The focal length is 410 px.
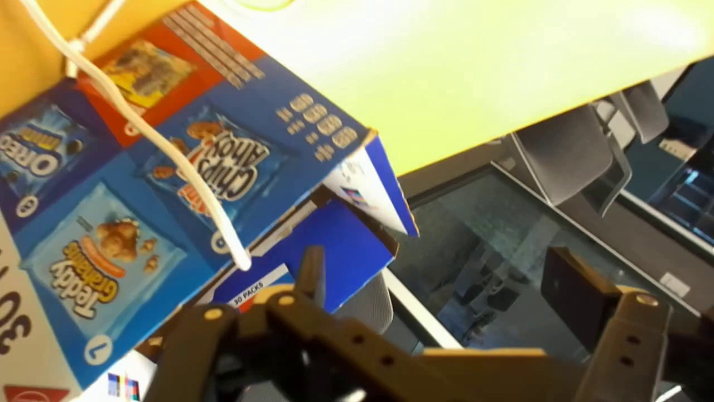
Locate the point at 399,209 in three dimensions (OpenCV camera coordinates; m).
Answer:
(0.032, 0.005, 0.320)

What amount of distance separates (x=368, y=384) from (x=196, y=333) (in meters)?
0.046

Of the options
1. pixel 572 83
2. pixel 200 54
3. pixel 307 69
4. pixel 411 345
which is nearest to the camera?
pixel 200 54

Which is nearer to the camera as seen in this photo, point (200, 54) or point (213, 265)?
point (213, 265)

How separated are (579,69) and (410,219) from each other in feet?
3.332

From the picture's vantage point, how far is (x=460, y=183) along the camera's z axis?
402.0cm

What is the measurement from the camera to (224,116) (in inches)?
10.40

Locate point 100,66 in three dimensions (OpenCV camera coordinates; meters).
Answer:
(-0.201, -0.106, 0.318)

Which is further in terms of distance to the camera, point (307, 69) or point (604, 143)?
point (604, 143)

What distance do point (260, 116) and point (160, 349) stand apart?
24.9 cm

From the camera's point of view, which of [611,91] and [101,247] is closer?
[101,247]

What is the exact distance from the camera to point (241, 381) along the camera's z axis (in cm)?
11.2

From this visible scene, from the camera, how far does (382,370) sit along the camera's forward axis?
8.2cm

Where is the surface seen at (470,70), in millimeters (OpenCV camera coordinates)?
(200, -238, 731)

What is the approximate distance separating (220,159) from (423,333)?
91.62 inches

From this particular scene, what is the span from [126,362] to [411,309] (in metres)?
2.273

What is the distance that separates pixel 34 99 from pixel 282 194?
0.235 m

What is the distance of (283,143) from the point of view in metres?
0.243

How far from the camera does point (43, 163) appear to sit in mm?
274

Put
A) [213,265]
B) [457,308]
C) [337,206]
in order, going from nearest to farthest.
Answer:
1. [213,265]
2. [337,206]
3. [457,308]

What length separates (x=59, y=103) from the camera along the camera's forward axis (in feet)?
0.998

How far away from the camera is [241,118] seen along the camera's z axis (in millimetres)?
261

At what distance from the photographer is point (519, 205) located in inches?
156.71
